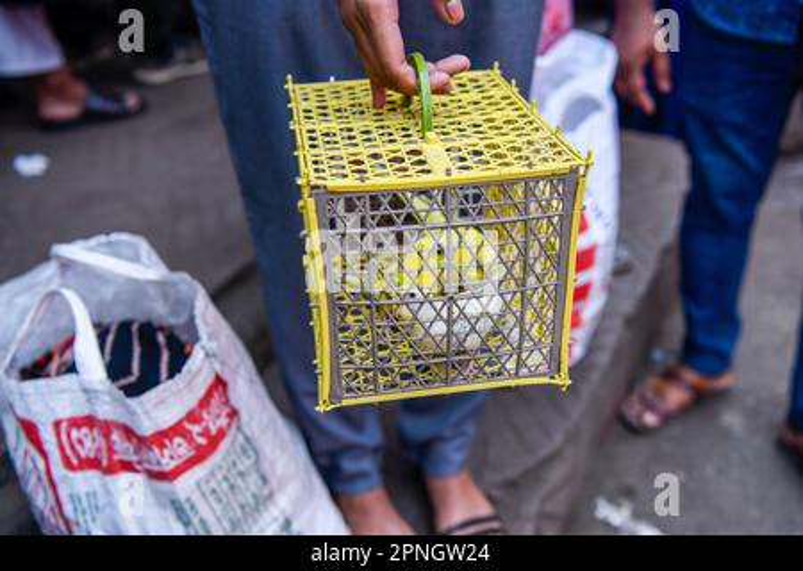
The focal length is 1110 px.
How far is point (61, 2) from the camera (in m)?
2.55
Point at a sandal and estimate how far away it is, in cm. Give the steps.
Pixel: (668, 397)
Opposite edges: (620, 416), (730, 372)
Apparent size = √((730 − 620)² + (416 − 372)²) = 118 px
Real size ≈ 20.1 cm
Depth = focal length × real size ÷ apparent size = 1110 × 20.1 ÷ 118 = 189.1 cm
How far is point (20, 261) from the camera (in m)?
1.65
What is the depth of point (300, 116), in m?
1.10
